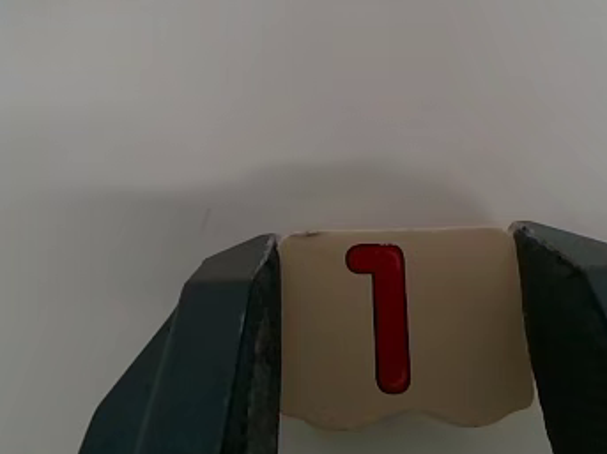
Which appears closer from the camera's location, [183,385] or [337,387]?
[183,385]

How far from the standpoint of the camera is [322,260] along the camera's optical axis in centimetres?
9.9

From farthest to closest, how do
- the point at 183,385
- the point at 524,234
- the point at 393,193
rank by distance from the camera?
the point at 393,193, the point at 524,234, the point at 183,385

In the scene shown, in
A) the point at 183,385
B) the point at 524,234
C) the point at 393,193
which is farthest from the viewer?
the point at 393,193

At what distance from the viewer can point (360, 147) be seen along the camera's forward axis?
116 millimetres

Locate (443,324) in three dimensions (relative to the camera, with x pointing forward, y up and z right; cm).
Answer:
(9.6, -1.3, 1.9)

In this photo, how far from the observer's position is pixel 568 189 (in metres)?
0.114

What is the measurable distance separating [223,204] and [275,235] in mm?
16

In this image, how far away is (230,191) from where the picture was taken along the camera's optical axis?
11.4cm

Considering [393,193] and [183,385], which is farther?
[393,193]

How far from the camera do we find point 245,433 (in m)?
0.066

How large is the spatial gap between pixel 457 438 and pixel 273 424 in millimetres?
33

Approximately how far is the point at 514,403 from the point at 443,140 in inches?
1.77

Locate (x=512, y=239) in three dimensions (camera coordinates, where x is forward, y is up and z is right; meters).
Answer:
(0.098, -0.002, 0.030)

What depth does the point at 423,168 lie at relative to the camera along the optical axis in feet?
0.379

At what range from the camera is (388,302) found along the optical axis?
9.7 cm

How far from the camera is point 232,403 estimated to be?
6.4cm

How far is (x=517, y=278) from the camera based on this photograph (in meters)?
0.097

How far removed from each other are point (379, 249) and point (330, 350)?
0.051ft

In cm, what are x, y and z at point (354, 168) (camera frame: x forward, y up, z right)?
(11.5, 1.0, 0.9)

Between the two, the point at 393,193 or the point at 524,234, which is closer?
the point at 524,234

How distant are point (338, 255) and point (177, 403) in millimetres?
40

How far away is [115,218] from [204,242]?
0.015 meters
